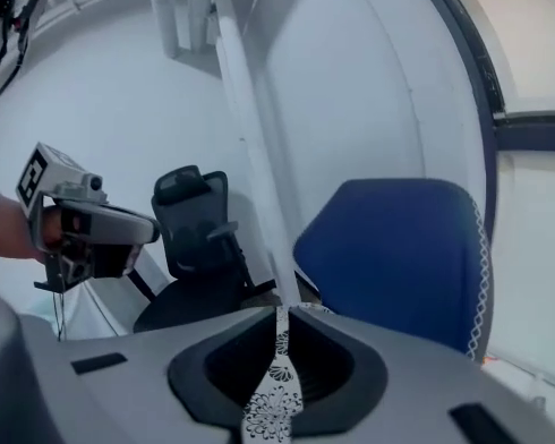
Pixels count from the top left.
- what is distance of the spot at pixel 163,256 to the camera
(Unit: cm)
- About 104.3 centimetres
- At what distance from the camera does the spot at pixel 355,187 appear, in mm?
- About 329 millimetres
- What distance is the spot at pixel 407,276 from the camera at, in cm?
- About 19.3 centimetres
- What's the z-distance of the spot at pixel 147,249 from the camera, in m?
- About 1.001 metres
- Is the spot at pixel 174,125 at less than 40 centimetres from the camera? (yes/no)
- No
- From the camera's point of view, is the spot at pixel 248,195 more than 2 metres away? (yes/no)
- No
